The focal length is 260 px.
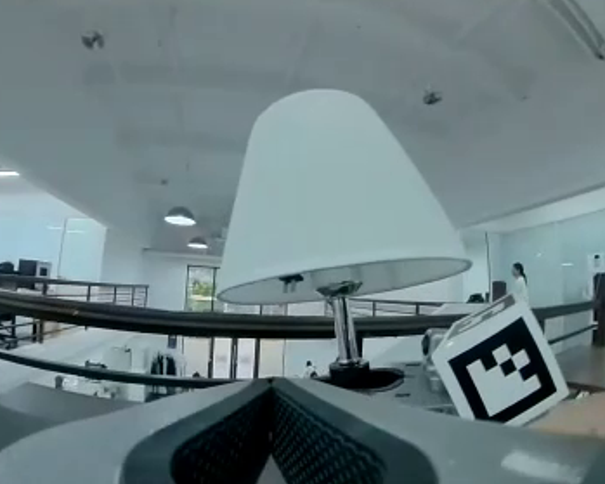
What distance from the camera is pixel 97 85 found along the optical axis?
2655 mm

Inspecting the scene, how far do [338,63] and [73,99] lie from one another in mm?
3545

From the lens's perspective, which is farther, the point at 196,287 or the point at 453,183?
the point at 196,287

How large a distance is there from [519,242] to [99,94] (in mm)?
7979

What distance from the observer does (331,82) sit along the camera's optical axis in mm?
3165

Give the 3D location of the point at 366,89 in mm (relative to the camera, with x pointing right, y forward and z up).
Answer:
(895, 3258, 2062)

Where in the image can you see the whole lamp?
(340, 202)

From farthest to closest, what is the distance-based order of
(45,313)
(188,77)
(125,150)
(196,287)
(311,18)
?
1. (196,287)
2. (125,150)
3. (188,77)
4. (311,18)
5. (45,313)

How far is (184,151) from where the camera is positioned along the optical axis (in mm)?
4548

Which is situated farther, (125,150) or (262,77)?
(125,150)

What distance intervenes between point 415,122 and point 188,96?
3449 millimetres

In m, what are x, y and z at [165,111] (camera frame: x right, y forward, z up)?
(-2.059, 3.464, 2.030)

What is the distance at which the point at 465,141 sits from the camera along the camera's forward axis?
4165 millimetres

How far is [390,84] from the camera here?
10.278 ft

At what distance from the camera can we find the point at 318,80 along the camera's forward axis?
3.126 m

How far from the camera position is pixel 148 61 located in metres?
2.510

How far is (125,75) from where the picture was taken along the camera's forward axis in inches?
103.70

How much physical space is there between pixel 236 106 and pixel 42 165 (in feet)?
9.338
